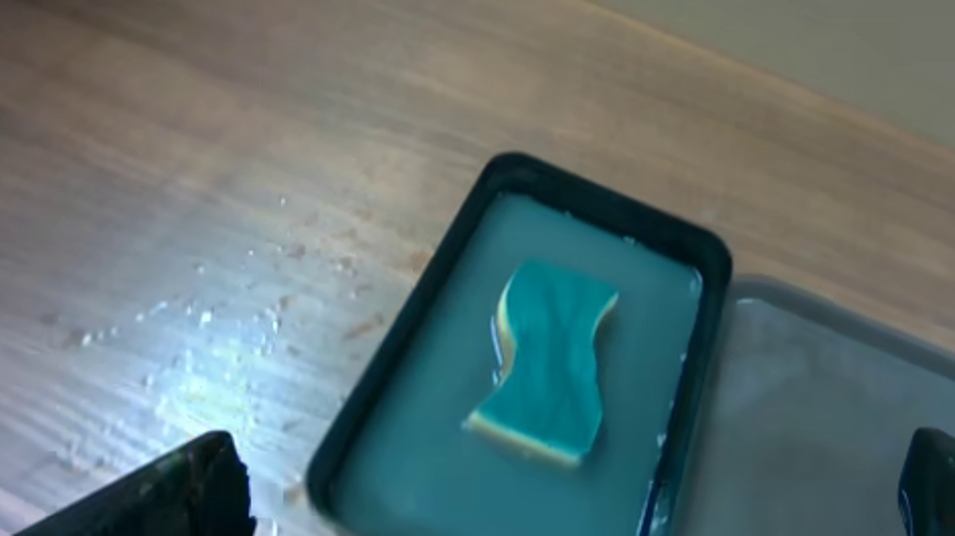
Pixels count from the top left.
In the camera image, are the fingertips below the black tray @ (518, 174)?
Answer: Yes.
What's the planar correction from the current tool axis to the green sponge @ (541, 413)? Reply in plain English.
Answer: Go 19 mm to the left and 184 mm down.
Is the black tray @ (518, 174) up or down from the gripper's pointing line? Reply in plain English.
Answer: For pointing at the black tray @ (518, 174), the required vertical shift in the gripper's frame is down.
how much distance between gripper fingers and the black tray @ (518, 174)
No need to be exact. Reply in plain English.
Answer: Around 394 mm to the black tray @ (518, 174).
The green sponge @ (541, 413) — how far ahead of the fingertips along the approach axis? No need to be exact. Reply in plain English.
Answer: About 220 mm along the axis.
